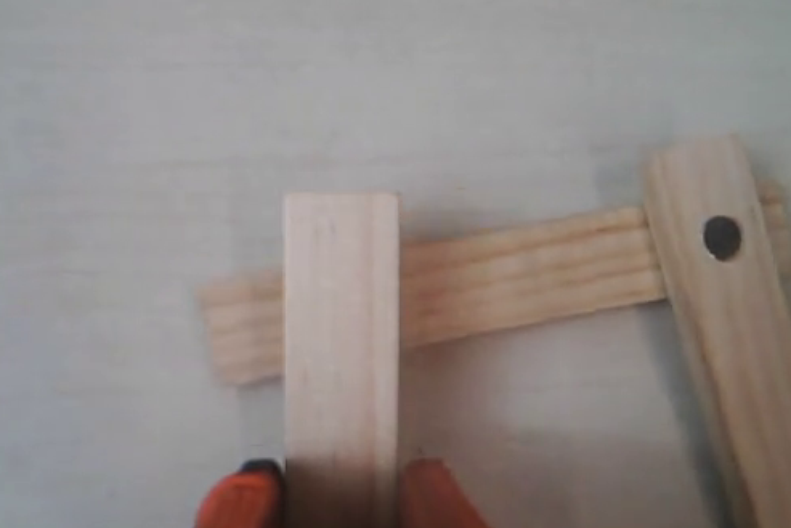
Left or right: which direction should I push the plain wooden stick near 740,342 to close its gap with the photo's centre line?
A: right B: left
B
Which direction would be a mistaken instruction for sliding from the pale wooden stick near 340,235 over to the plain wooden stick near 740,342 in this image, right or left?
A: left B: right
A
